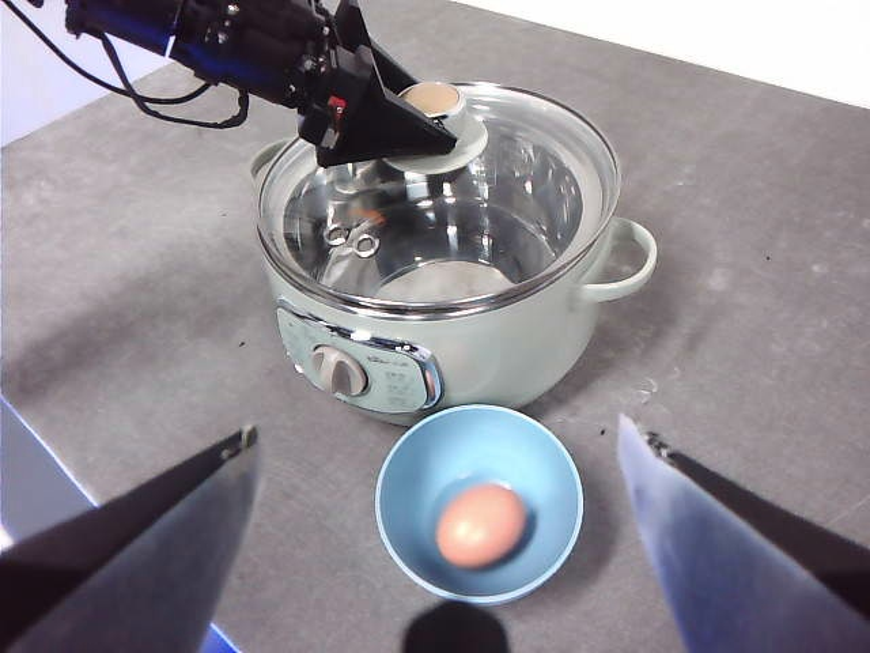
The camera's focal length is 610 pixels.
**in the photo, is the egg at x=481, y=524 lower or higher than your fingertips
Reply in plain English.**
In the photo, the egg at x=481, y=524 appears lower than the fingertips.

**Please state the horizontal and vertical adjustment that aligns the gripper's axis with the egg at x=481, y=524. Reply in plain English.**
To center the egg at x=481, y=524 on the tool axis, the gripper moves 2.1 cm right and 16.5 cm down.

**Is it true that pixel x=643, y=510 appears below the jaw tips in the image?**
Yes.

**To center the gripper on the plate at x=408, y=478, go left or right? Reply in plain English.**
Relative to my fingers, the plate at x=408, y=478 is on my left.

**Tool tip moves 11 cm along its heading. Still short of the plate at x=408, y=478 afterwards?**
yes

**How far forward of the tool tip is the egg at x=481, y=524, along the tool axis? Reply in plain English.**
The forward offset of the egg at x=481, y=524 from the gripper's fingertips along the approach axis is 17.6 cm.

